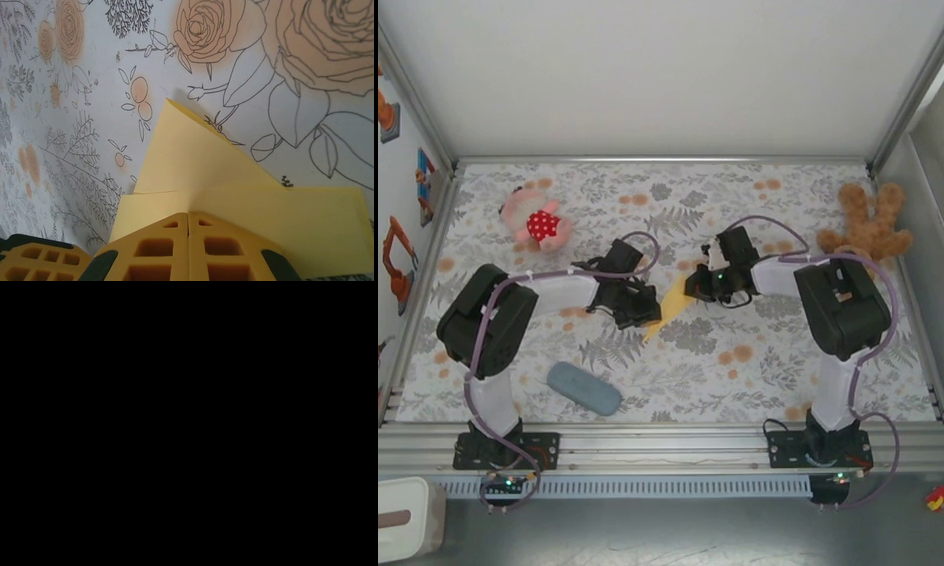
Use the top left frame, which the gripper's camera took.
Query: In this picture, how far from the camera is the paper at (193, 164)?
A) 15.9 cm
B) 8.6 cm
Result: B
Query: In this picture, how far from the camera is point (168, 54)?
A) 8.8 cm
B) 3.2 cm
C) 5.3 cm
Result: A
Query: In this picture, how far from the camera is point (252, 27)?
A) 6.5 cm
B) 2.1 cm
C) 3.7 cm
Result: A
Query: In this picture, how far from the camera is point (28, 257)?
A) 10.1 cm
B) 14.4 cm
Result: B
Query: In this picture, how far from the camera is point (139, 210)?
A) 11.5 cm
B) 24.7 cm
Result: A
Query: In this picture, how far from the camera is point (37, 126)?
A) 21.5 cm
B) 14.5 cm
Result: A
